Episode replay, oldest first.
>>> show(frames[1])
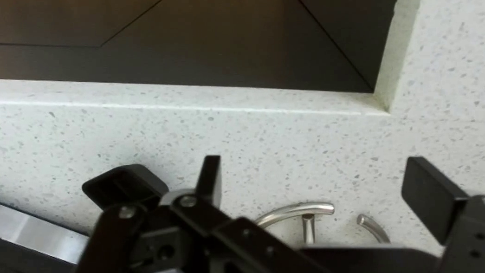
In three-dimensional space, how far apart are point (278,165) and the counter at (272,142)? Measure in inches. 0.8
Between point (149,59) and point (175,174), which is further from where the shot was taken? point (149,59)
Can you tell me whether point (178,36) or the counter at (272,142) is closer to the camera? counter at (272,142)
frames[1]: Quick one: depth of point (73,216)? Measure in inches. 10.8
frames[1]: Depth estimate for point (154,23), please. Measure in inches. 19.9
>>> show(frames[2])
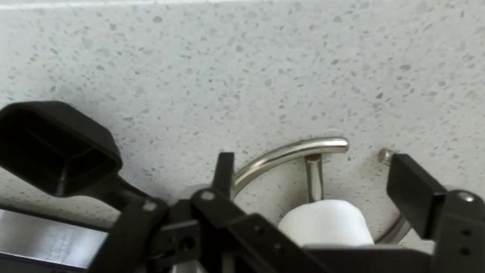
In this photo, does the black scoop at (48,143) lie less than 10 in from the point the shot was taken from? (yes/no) Yes.
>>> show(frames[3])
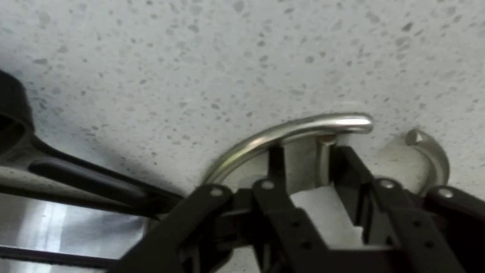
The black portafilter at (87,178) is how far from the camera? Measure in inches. 5.9
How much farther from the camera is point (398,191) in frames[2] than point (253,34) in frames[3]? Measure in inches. 1.3
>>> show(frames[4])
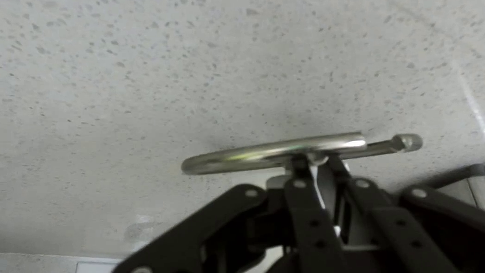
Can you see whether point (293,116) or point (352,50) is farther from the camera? point (293,116)
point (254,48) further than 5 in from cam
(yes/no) Yes.
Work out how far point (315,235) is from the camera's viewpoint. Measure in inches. 3.6
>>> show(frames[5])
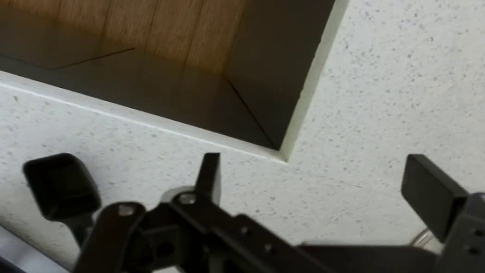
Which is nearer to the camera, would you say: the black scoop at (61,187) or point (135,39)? black scoop at (61,187)
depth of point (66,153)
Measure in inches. 10.0
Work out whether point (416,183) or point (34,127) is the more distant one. point (34,127)
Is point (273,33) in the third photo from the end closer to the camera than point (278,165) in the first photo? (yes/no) Yes.
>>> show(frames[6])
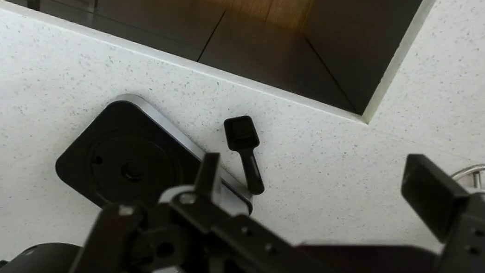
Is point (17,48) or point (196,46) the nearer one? point (17,48)
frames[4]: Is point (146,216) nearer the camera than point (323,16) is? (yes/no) No.
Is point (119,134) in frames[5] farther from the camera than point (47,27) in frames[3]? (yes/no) Yes.
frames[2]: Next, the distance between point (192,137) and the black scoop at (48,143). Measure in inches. 2.9
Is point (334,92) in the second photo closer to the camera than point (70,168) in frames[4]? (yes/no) Yes.
